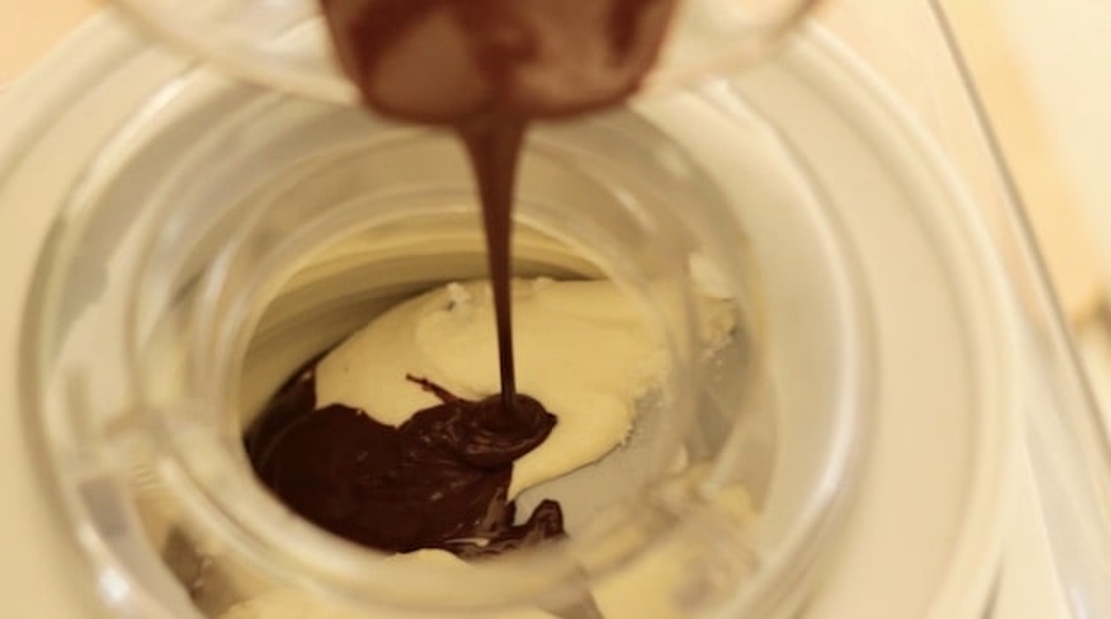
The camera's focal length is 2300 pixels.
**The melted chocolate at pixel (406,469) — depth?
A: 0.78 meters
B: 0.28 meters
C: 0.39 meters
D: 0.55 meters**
D

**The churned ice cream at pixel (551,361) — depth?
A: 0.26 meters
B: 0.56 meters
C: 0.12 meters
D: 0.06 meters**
B

